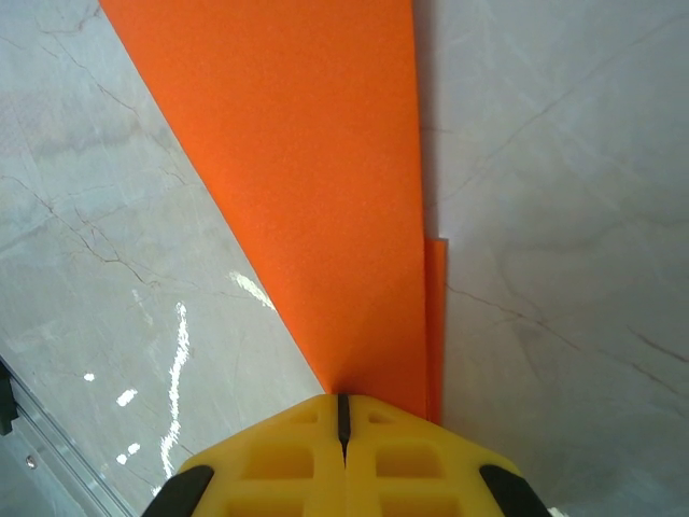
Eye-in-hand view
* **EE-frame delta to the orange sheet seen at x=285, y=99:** 10mm left, 65mm up, 7mm forward
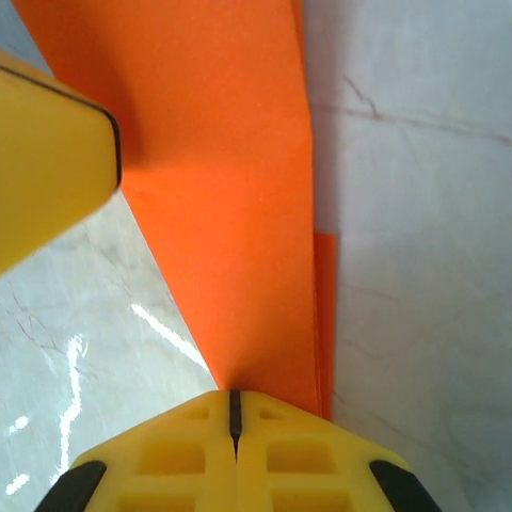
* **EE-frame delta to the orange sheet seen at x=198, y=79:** 7mm left, 68mm up, 7mm forward
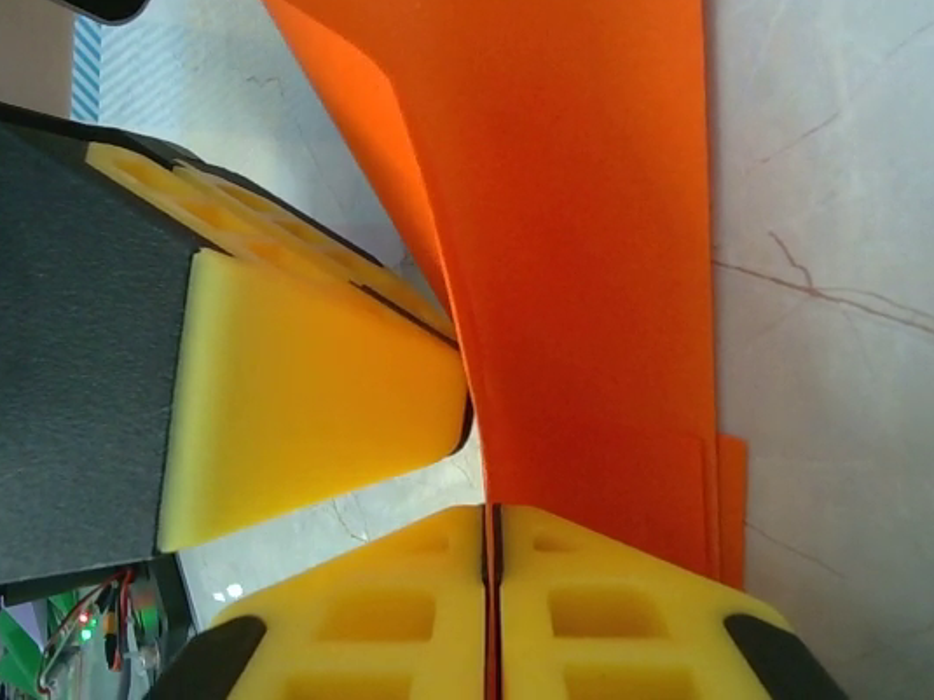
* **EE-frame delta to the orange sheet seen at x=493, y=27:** 0mm left, 62mm up, 34mm forward
